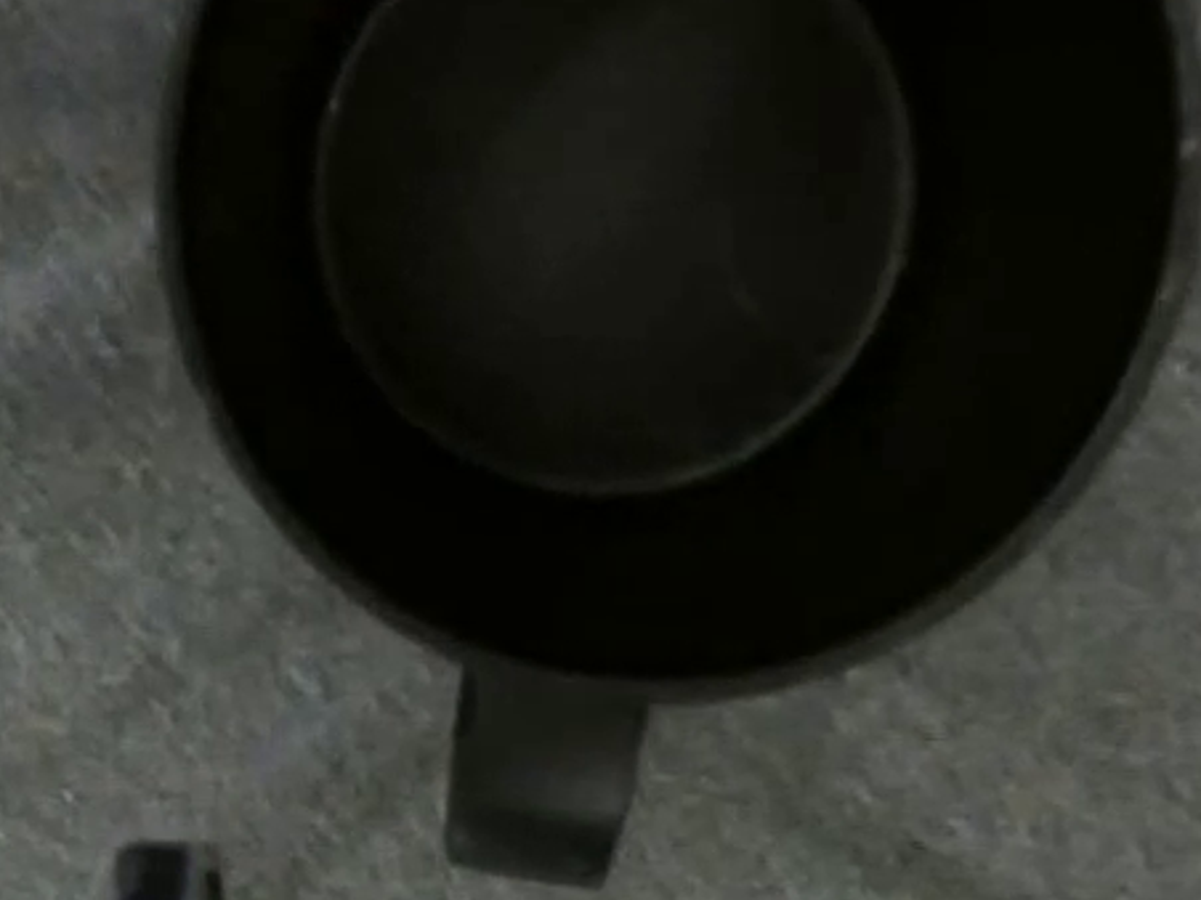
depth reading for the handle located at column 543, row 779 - 7 in.
